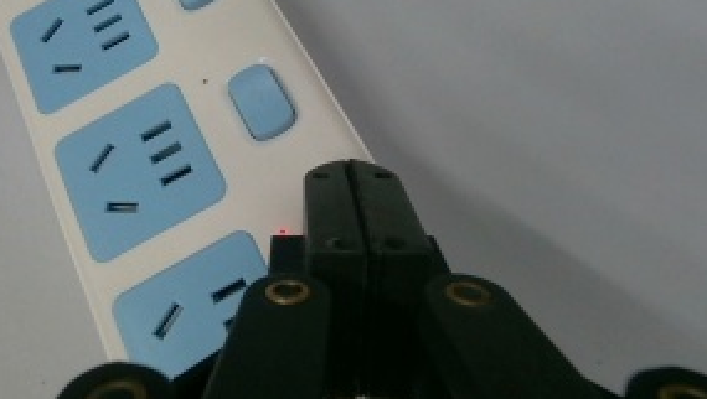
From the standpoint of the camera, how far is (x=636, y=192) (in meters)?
0.14

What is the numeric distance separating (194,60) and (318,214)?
0.212 feet

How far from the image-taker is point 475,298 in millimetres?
73

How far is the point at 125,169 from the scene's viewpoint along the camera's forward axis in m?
0.12

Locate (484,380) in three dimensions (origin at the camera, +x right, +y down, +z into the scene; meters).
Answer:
(0.013, 0.019, 0.059)

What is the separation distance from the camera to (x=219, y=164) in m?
0.12

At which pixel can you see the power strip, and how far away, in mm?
(142, 130), 122 mm

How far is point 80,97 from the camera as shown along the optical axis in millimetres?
125

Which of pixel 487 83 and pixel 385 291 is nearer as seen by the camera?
pixel 385 291

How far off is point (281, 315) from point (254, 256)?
46mm

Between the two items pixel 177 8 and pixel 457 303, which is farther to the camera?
pixel 177 8

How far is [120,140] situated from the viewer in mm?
121

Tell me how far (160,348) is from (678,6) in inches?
6.26

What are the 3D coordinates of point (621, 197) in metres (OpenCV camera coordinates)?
(0.066, -0.001, 0.142)

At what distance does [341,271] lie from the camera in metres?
0.08

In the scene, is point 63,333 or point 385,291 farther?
point 63,333

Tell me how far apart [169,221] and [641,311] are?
0.363ft

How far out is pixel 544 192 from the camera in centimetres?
14.4
